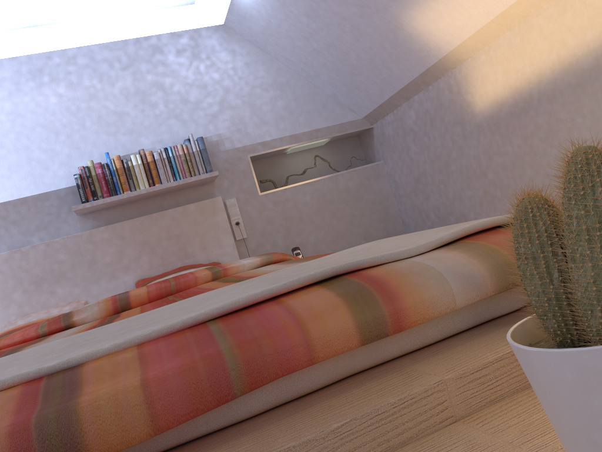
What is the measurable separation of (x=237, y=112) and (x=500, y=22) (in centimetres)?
188

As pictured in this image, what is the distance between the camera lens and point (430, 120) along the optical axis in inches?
131

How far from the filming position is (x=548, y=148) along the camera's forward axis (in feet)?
8.18

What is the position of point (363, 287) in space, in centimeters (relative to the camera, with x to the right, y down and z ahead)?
(9, 9, 76)

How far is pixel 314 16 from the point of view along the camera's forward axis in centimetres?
317

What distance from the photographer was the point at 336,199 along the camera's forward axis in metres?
3.88

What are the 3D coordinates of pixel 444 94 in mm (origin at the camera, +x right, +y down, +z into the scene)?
(856, -786, 3118)

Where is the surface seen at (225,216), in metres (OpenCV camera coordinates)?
(-0.51, -0.06, 3.52)

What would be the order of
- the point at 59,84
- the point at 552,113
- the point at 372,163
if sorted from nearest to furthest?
1. the point at 552,113
2. the point at 59,84
3. the point at 372,163

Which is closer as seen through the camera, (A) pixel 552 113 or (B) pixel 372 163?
(A) pixel 552 113

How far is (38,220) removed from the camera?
3.28 meters

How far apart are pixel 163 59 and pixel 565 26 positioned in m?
2.53

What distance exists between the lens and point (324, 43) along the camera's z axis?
3.37 metres

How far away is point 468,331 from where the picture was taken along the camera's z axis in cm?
80

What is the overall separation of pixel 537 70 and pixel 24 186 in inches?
118

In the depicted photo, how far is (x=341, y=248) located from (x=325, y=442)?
10.8 ft

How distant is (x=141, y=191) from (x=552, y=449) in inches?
120

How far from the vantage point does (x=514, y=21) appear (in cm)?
246

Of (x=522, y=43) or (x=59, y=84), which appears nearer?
(x=522, y=43)

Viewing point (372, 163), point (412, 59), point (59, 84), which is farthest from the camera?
point (372, 163)

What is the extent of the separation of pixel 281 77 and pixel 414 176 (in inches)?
47.9

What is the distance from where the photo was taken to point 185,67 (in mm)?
3659
